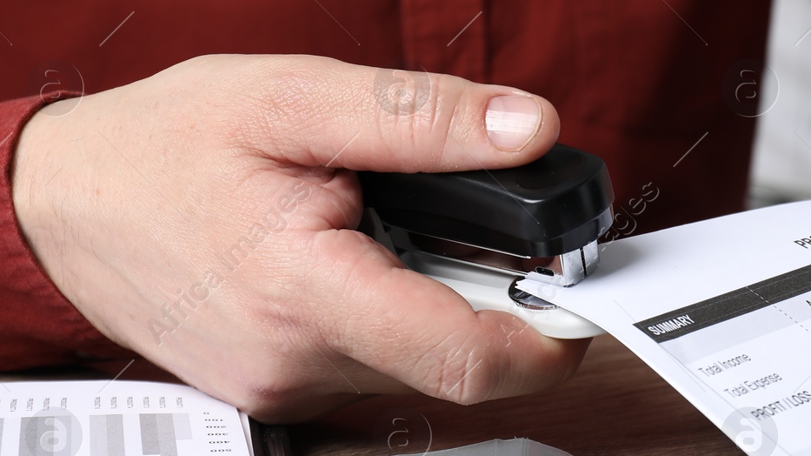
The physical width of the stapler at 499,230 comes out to 3.1 cm.
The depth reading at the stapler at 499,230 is 33.6 cm.
